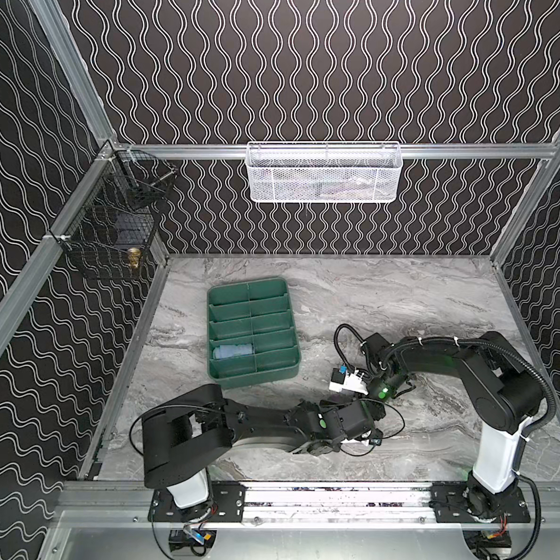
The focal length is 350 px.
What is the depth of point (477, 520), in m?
0.739
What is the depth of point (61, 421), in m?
0.772
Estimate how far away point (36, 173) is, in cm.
69.9
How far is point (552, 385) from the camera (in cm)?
98.5
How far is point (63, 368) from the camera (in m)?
0.777
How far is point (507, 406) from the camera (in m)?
0.504
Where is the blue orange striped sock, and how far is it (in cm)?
(229, 349), 94.7 cm
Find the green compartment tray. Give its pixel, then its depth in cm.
(258, 312), 102.4 cm
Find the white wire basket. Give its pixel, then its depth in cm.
(331, 172), 104.0 cm
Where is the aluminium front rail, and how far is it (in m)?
(292, 507), 0.767 m
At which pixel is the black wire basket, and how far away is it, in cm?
(113, 226), 93.9 cm
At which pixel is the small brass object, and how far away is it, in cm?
(133, 253), 83.1 cm
